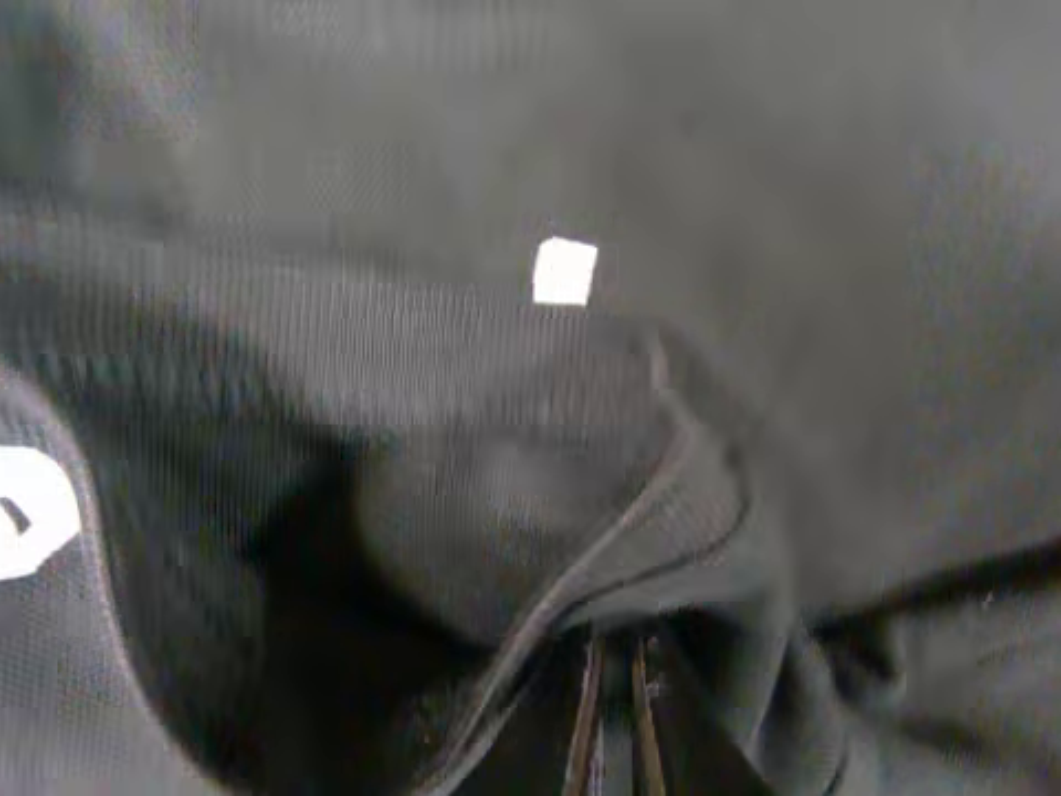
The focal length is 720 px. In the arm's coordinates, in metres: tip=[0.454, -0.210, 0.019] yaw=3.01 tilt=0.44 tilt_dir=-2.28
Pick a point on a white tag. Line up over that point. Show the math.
White tag: at (562, 273)
Spot straight below the gripper: (581, 588)
Offset right in the image ≈ -0.003 m
Offset up in the image ≈ 0.052 m
Image right, in the arm's axes = (cos(yaw), sin(yaw)) = (cos(3.01), sin(3.01)) = (-0.991, 0.131)
Image up, in the arm's axes = (-sin(yaw), cos(yaw)) = (-0.131, -0.991)
Move = offset right × image right + offset up × image up = -0.003 × (-0.991, 0.131) + 0.052 × (-0.131, -0.991) = (-0.004, -0.052) m
Goal = tip + move = (0.454, -0.210) + (-0.004, -0.052) = (0.450, -0.262) m
Length of the move = √((-0.004)² + (-0.052)²) = 0.052 m
Lined up before moving (within 0.02 m)? 0.052 ≥ 0.02, so no
